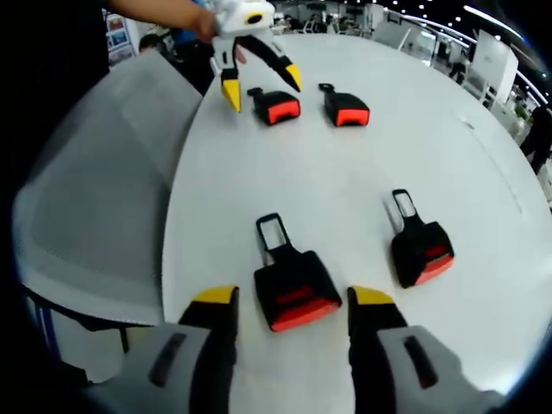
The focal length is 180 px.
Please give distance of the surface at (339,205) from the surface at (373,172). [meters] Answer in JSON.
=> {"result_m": 0.062}
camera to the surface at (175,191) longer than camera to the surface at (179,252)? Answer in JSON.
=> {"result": true}
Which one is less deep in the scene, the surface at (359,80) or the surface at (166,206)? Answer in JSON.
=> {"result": "surface at (166,206)"}
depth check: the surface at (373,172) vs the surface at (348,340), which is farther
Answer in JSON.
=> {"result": "surface at (373,172)"}
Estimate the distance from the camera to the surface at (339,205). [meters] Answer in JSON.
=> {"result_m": 0.164}
